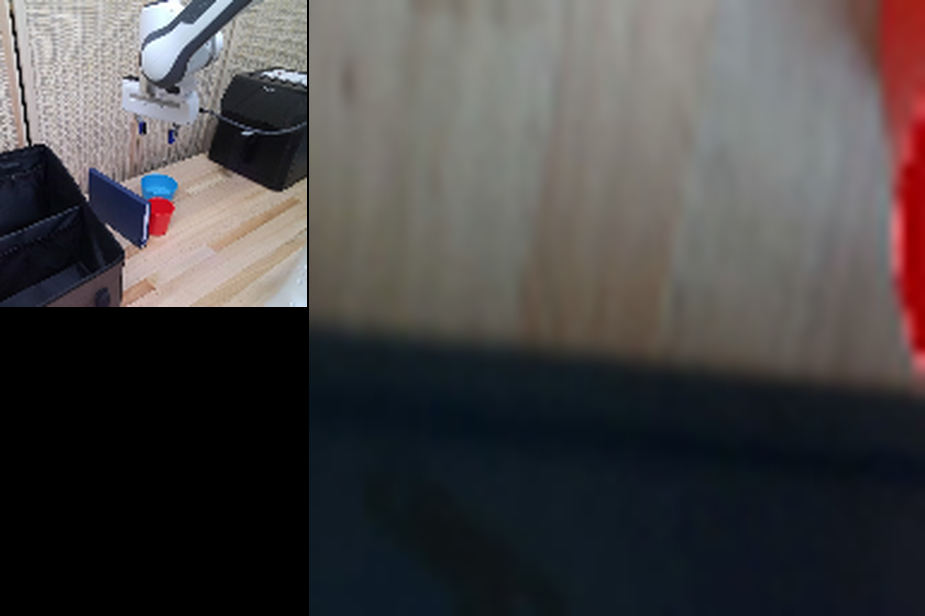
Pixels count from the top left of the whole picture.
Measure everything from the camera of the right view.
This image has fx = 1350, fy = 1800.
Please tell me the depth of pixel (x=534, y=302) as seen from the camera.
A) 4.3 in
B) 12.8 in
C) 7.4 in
B)
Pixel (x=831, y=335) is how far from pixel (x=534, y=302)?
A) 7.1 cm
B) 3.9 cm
A)
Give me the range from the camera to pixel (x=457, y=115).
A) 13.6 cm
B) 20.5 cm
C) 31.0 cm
C)
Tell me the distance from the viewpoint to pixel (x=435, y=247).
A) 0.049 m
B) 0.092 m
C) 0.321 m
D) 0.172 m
C)
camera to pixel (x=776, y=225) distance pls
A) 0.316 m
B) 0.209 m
A)
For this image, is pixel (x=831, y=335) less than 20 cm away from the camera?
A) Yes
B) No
B)
